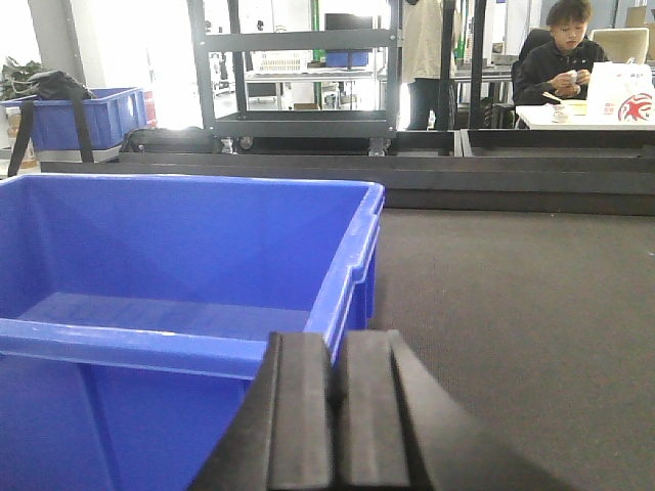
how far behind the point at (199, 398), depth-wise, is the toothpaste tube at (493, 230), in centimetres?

not in the image

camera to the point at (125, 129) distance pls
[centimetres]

roughly 196.7cm

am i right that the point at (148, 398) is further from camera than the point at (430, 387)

yes

